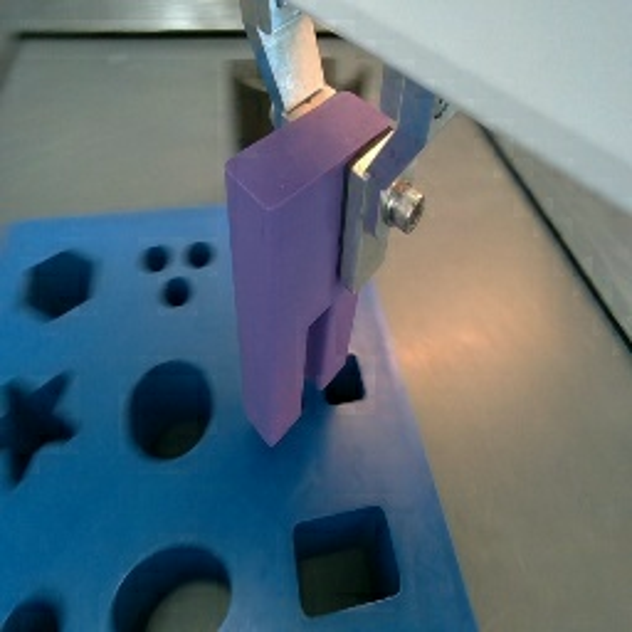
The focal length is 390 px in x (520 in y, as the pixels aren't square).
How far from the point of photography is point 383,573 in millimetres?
185

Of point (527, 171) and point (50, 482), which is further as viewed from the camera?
point (527, 171)

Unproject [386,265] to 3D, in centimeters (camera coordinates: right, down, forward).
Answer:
(6.6, -3.4, 33.0)

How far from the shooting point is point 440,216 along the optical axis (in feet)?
1.211

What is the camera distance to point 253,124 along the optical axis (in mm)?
352

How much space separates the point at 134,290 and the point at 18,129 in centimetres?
27.9

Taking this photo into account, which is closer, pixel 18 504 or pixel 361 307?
pixel 18 504

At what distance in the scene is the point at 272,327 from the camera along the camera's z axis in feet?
0.435

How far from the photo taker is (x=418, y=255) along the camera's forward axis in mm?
339

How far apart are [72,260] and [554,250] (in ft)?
1.299

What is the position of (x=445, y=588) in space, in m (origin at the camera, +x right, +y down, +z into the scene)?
(0.058, 0.086, 0.163)

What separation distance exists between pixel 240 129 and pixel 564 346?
306 mm

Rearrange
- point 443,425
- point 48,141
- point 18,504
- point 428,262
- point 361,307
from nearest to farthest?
1. point 18,504
2. point 361,307
3. point 443,425
4. point 428,262
5. point 48,141

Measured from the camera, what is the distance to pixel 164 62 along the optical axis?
0.478 m

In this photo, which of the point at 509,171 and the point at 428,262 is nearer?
the point at 428,262

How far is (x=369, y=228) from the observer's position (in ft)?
0.408

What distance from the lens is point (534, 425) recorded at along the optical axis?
0.265 m

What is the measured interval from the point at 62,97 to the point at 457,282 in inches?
17.30

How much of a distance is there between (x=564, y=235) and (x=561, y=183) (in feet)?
0.148

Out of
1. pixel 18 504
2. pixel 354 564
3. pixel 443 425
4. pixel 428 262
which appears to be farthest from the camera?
pixel 428 262

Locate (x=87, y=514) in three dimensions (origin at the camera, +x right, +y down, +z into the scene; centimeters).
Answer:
(-9.6, 6.4, 16.6)

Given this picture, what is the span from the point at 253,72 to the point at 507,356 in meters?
0.319

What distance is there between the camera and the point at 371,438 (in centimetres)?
19.4
